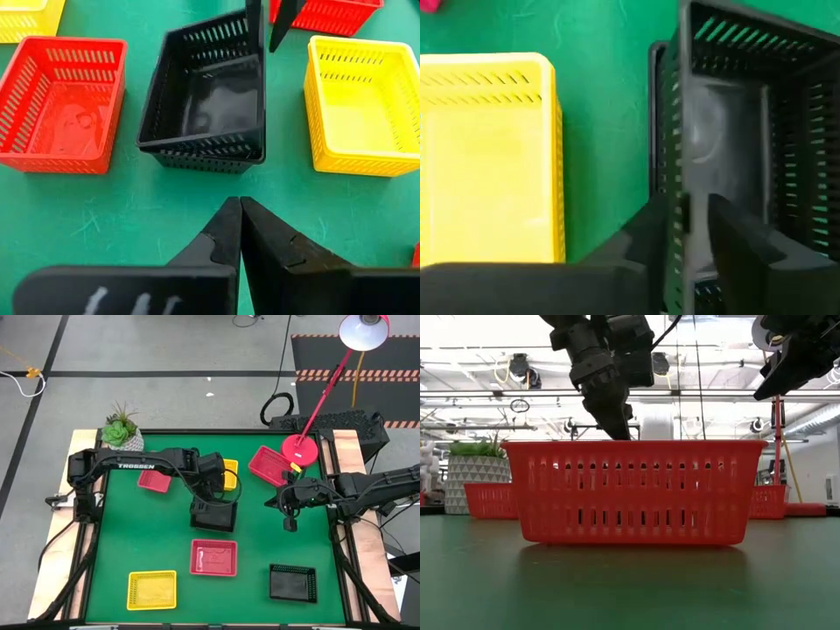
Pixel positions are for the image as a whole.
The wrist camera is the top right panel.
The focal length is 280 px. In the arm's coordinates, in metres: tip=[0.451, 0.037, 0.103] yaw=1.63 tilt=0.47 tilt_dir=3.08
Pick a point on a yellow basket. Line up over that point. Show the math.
Yellow basket: at (468, 158)
Where the gripper would land: (689, 209)
Gap right in the picture ≈ -0.137 m
Gap up in the picture ≈ 0.030 m
Picture right, in the arm's axes = (cos(yaw), sin(yaw)) = (cos(1.63), sin(1.63)) = (-0.059, 0.998)
Picture up, in the arm's axes = (-sin(yaw), cos(yaw)) = (-0.998, -0.059)
Move = gap right × picture right + gap up × picture up = -0.137 × (-0.059, 0.998) + 0.030 × (-0.998, -0.059) = (-0.022, -0.138) m
Target = tip + move = (0.451, 0.037) + (-0.022, -0.138) = (0.429, -0.101) m
Length of the move = √((-0.022)² + (-0.138)²) = 0.140 m
Already lined up (within 0.02 m)? 0.140 ≥ 0.02, so no
